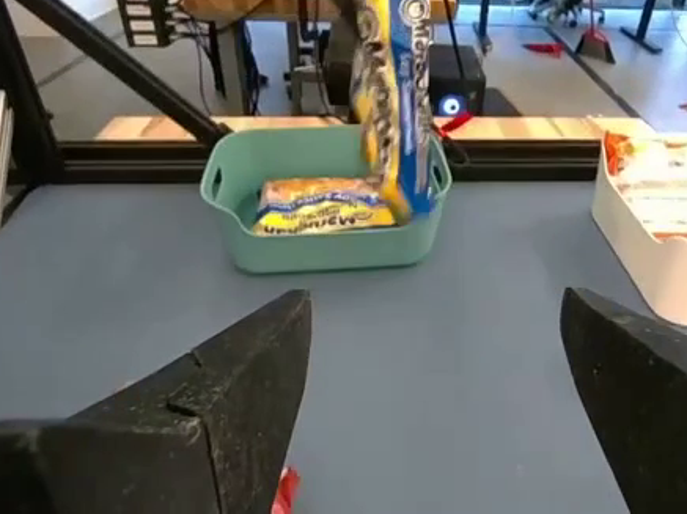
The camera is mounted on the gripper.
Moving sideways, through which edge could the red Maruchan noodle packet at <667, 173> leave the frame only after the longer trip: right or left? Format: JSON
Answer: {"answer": "left"}
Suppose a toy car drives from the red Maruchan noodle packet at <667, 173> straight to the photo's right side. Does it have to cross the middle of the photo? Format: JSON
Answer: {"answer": "no"}
